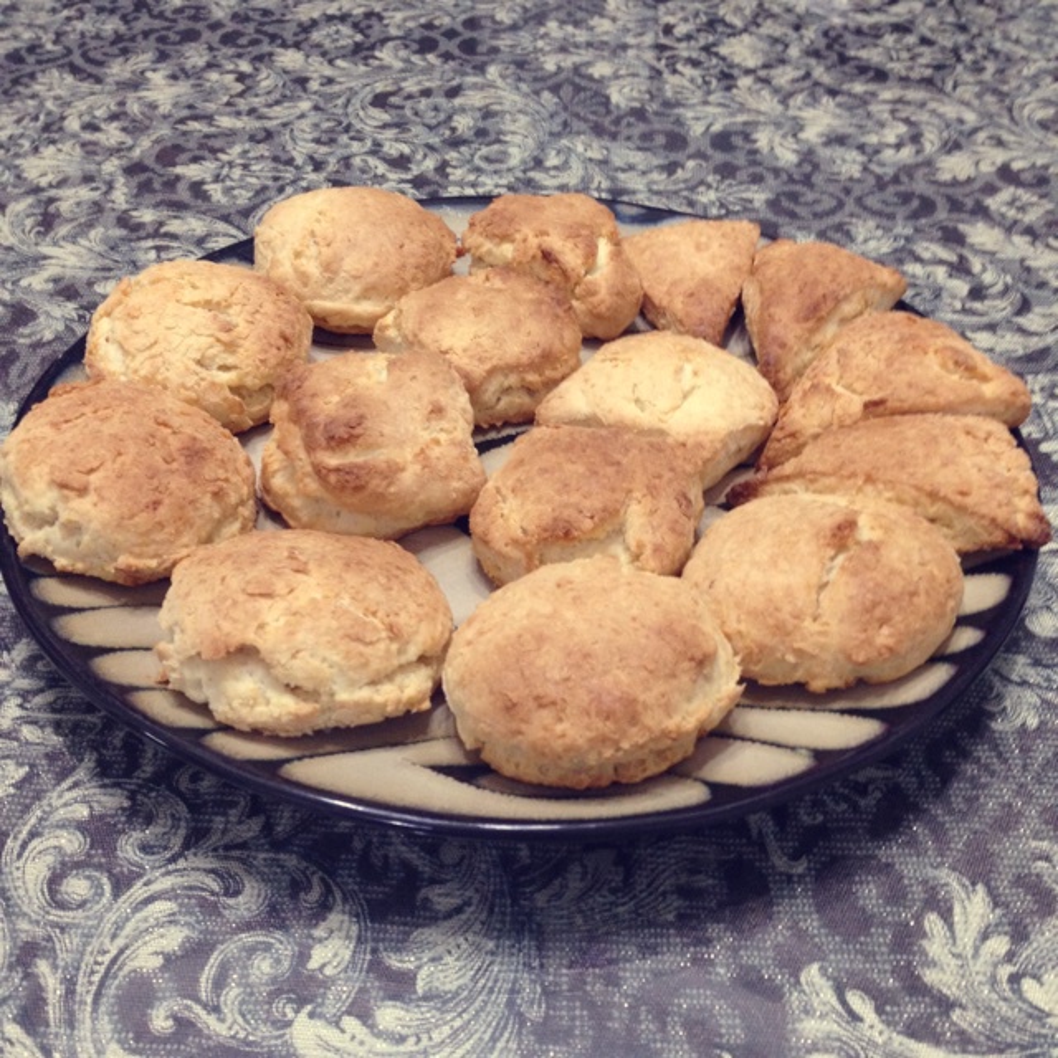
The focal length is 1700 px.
What is the maximum extent of the cracked biscuit top near (829, 587)?

68 millimeters.

What would a ruler say the golden brown biscuit near (923, 475) is, lengthwise?

77 millimeters.

